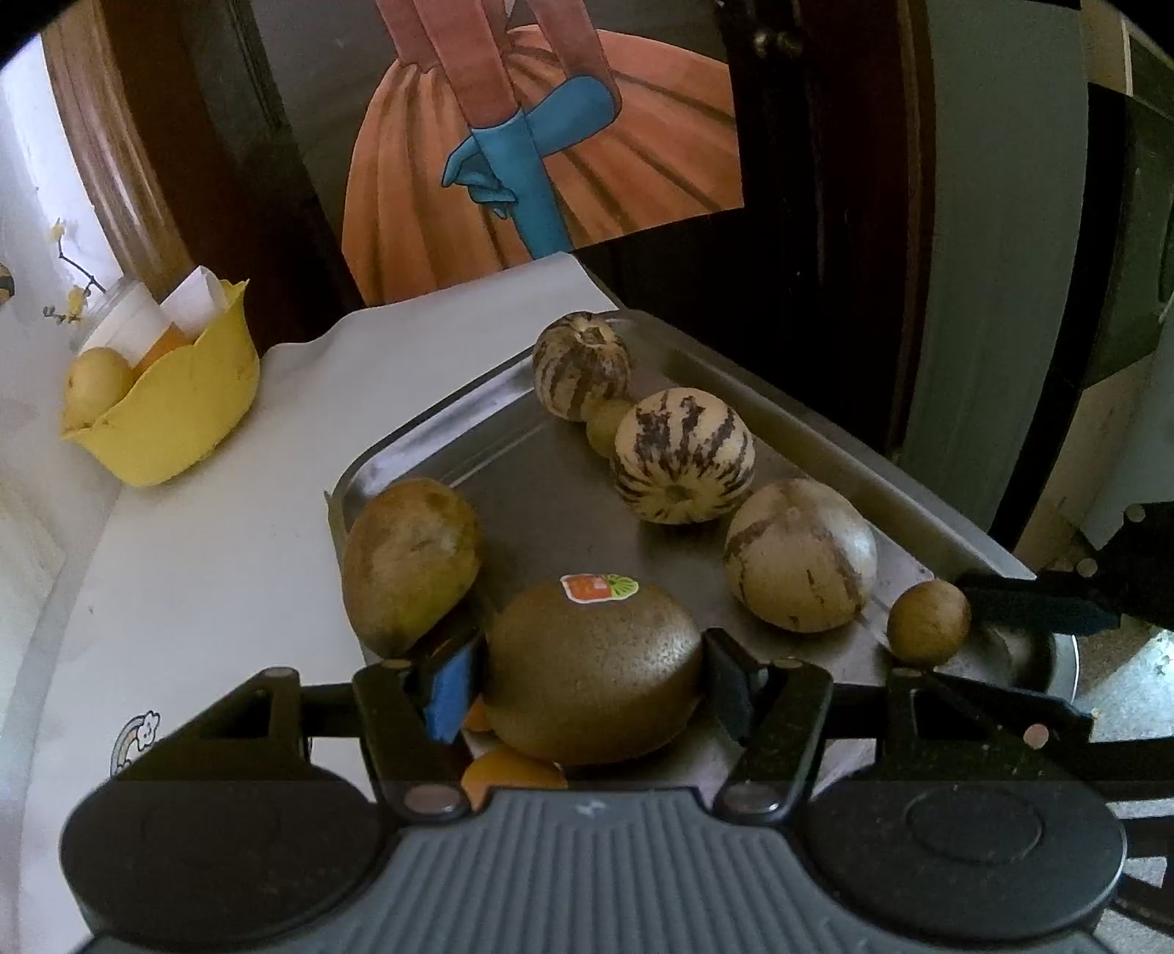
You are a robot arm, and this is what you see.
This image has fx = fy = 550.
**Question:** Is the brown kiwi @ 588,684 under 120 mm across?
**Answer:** Yes.

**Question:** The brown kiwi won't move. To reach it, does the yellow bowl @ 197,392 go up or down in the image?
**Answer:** Down.

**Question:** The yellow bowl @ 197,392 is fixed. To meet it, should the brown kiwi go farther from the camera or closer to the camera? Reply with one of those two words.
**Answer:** Farther.

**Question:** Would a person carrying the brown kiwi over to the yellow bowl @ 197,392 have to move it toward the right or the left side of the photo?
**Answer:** Left.

